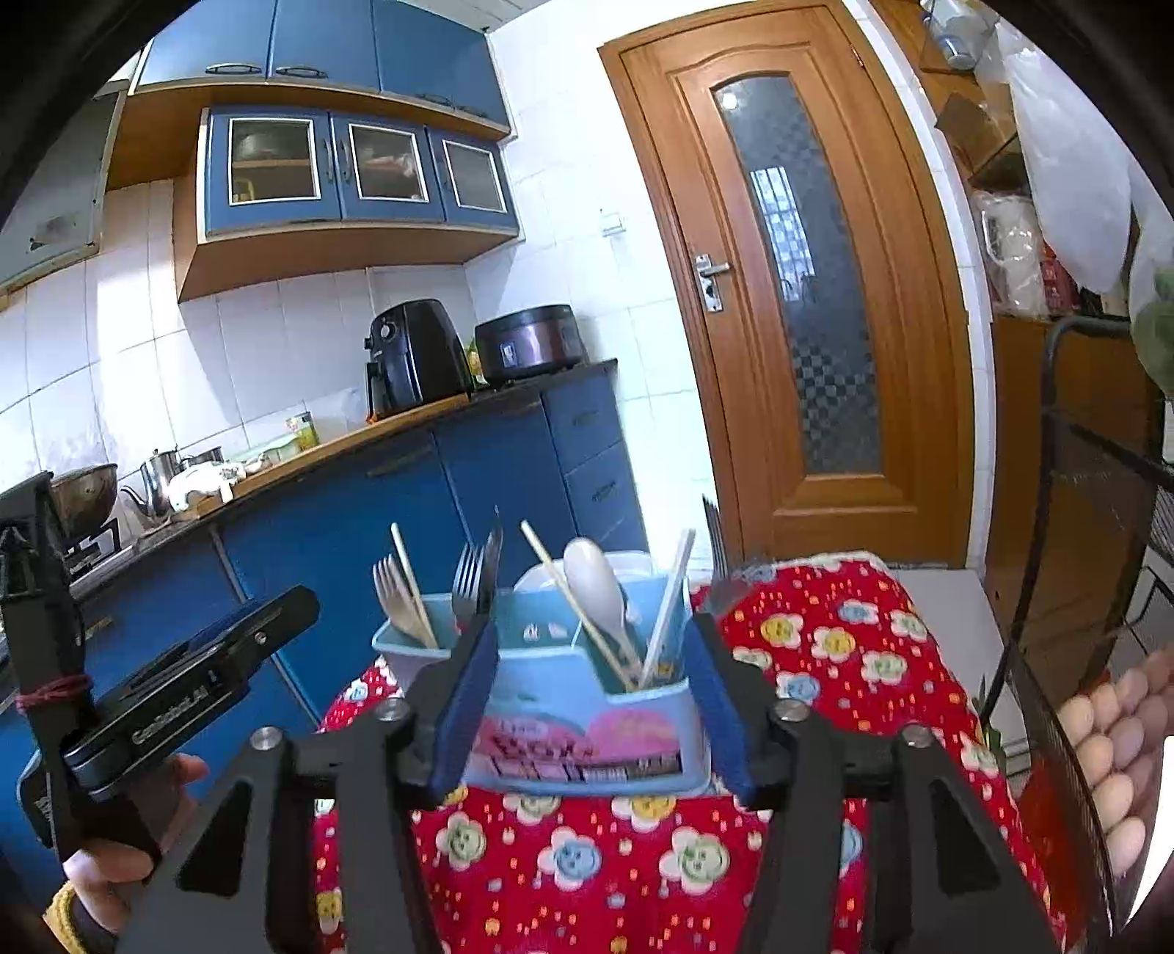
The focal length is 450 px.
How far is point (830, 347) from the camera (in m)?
1.09
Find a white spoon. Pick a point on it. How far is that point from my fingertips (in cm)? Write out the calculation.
Where the fingertips would meet: pixel (592, 634), depth ≈ 12.9 cm
White spoon: pixel (588, 574), depth ≈ 25.7 cm
Forward = object depth - fingertip depth = 25.7 - 12.9 = 12.8 cm
Right of the fingertips ≈ -0.1 cm
Down from the fingertips ≈ 0.1 cm
Straight-line distance = √(forward² + right² + down²) = √(12.8² + (-0.1)² + 0.1²) = 12.8 cm
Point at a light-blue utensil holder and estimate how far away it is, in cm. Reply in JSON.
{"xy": [560, 730], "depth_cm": 22.8}
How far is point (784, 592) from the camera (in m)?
0.40
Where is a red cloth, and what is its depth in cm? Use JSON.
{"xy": [609, 875], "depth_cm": 19.2}
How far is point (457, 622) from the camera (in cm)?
28.5
